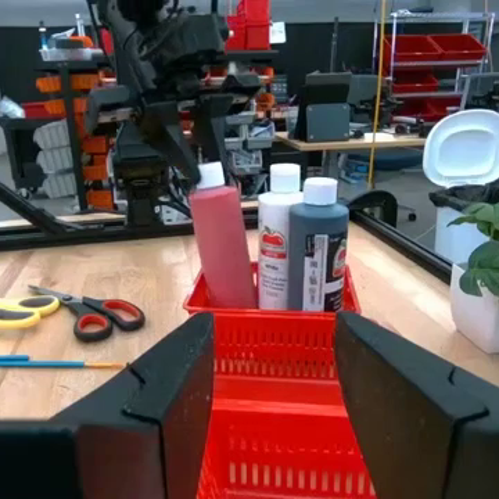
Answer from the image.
The red scissors located at (99, 312): left or right of the hand? Reply in plain English.

To line up with the red scissors located at (99, 312), the gripper must shift left.

Determine the axial distance between the fingertips and the red scissors located at (99, 312). Reply in plain English.

Along the tool axis, the red scissors located at (99, 312) sits beyond the tool tip by 33.8 cm.

